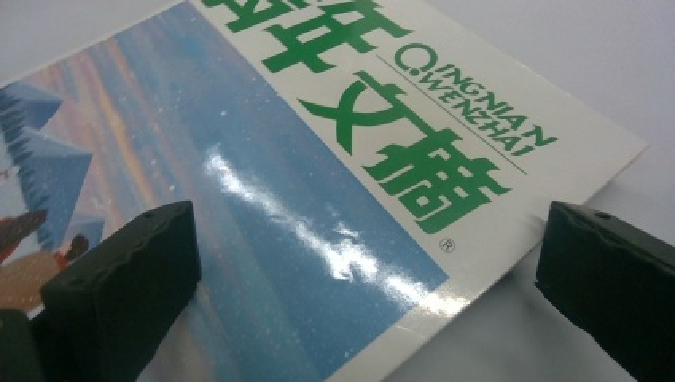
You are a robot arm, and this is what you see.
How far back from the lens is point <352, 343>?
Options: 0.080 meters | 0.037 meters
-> 0.080 meters
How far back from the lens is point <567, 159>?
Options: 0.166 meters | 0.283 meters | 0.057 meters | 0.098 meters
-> 0.098 meters
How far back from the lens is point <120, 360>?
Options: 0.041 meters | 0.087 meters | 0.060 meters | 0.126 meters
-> 0.060 meters
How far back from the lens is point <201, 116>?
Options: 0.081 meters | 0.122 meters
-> 0.122 meters
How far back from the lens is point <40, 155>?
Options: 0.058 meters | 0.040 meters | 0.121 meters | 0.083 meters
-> 0.121 meters
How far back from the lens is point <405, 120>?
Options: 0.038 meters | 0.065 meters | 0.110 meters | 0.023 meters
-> 0.110 meters
